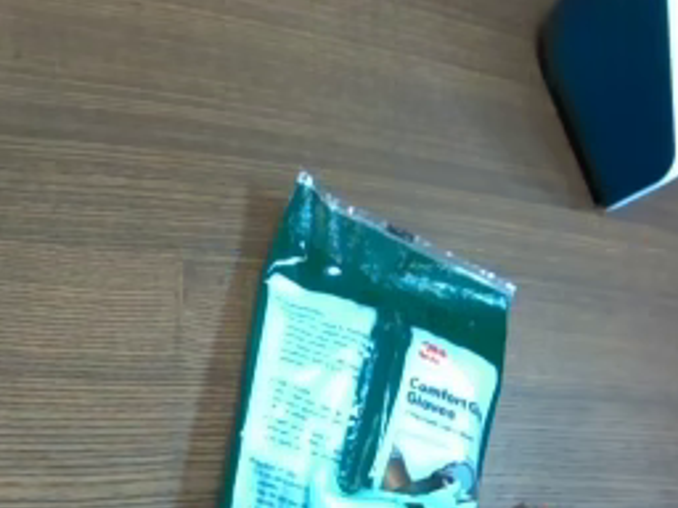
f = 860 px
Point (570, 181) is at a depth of 0.498 m.
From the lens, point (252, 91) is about 0.384 m away.
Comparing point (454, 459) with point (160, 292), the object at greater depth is point (454, 459).
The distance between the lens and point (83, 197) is 0.326 m.
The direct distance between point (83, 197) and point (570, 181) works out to 0.278 m.
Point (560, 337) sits 0.470 m from the camera.
